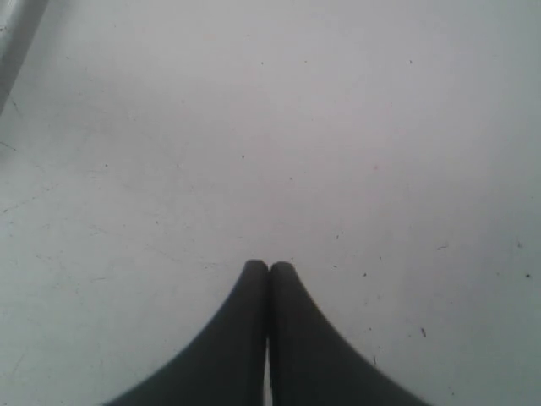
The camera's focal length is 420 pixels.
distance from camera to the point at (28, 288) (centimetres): 24.9
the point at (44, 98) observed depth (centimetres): 27.3
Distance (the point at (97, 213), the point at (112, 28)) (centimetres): 12.7
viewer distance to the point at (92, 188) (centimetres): 26.3
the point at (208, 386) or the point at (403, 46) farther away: point at (403, 46)
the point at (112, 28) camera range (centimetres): 28.6
